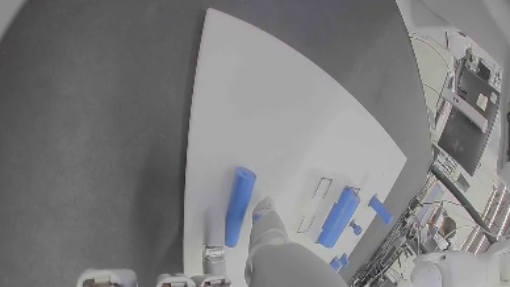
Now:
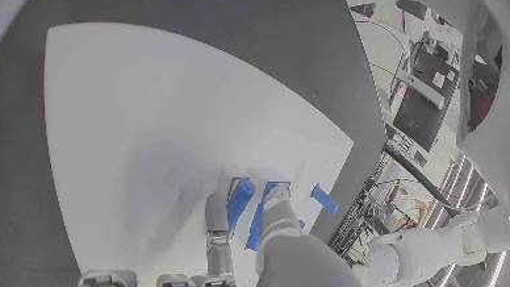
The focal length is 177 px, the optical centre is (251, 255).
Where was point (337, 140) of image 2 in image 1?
[393, 155]
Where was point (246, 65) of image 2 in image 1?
[340, 83]
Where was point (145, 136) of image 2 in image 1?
[266, 122]
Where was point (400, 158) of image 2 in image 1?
[444, 180]
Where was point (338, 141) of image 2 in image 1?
[394, 156]
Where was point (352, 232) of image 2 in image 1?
[394, 250]
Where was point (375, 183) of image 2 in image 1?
[419, 203]
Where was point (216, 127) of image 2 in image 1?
[314, 129]
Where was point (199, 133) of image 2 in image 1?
[303, 131]
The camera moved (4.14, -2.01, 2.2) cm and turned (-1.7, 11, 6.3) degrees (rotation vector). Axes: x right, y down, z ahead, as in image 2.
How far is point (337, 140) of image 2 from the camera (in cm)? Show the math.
In image 1: (393, 155)
Lens distortion: too large to triangulate
Estimated depth ≈ 22.8 cm
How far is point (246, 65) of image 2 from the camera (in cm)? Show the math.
In image 1: (340, 83)
Lens distortion: too large to triangulate
Estimated depth ≈ 9.2 cm
